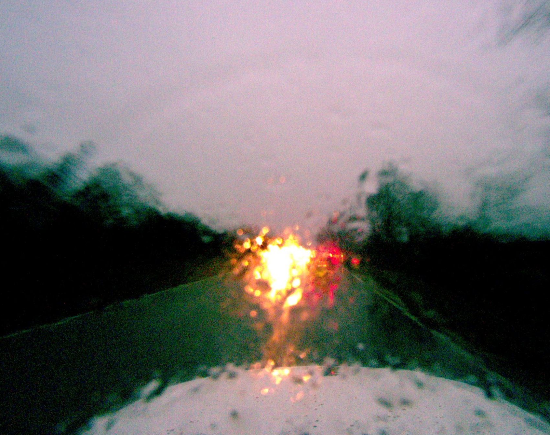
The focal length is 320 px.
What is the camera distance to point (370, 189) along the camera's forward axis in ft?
84.5

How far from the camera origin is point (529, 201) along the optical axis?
9962 mm

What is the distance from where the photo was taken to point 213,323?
6.55 m

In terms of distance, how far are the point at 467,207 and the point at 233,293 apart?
31.4 ft

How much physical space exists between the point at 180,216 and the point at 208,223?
7066mm

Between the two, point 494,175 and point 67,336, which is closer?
point 67,336

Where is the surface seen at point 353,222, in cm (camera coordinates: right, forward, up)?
(1264, 4923, -91)

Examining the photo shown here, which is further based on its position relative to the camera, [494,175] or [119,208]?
[119,208]

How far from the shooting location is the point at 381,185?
25.5 metres

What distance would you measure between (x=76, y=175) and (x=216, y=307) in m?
13.3

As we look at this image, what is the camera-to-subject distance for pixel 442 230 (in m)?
15.6

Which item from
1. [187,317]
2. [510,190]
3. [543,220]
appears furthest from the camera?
[510,190]

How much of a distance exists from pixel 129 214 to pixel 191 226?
10.1m

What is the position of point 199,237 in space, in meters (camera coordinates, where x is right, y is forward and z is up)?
(-6.91, 30.76, -2.00)

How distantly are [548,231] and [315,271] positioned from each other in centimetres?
1160

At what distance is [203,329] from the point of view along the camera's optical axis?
6.09 m

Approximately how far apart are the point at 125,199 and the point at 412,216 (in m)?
18.1

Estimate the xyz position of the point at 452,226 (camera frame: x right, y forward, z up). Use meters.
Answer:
(8.11, 13.54, -0.42)

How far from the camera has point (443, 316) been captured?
6.40 m

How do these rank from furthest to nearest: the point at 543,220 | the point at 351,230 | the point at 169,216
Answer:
1. the point at 351,230
2. the point at 169,216
3. the point at 543,220

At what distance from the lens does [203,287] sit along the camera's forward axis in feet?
41.8

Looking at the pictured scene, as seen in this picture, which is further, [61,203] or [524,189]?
[61,203]

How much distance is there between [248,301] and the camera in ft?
29.8
